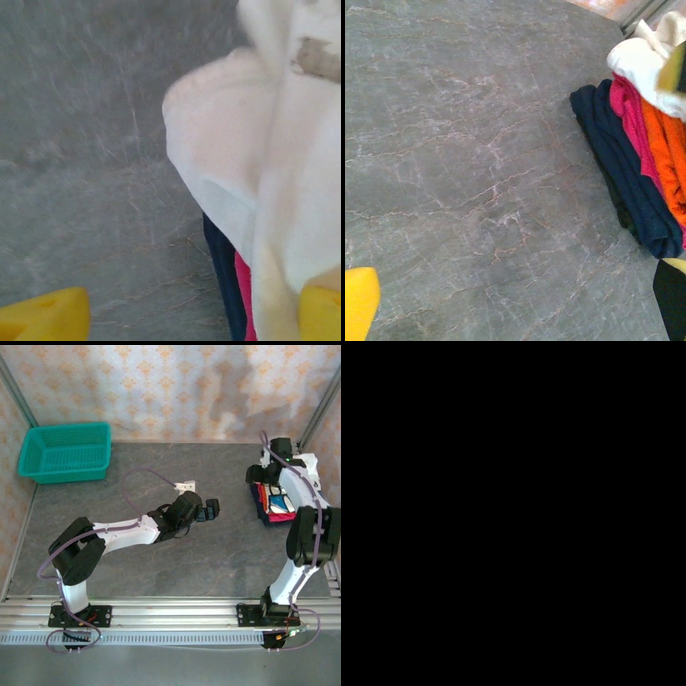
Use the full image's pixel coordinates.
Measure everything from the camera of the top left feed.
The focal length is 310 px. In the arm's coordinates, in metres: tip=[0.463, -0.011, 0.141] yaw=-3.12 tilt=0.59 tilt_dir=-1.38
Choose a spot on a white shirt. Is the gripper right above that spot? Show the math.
White shirt: at (331, 157)
Spot straight below the gripper: (213, 259)
Error right in the image ≈ 0.041 m
Error up in the image ≈ 0.041 m
Image right, in the arm's axes = (cos(yaw), sin(yaw)) = (cos(-3.12), sin(-3.12)) = (-1.000, -0.022)
Image up, in the arm's axes = (-sin(yaw), cos(yaw)) = (0.022, -1.000)
Move = error right · image right + error up · image up = 0.041 · (-1.000, -0.022) + 0.041 · (0.022, -1.000) = (-0.040, -0.042) m
Goal = tip + move = (0.463, -0.011) + (-0.040, -0.042) = (0.423, -0.053) m
Length of the move = √((-0.040)² + (-0.042)²) = 0.058 m
Lined up (within 0.02 m)? 0.058 ≥ 0.02, so no
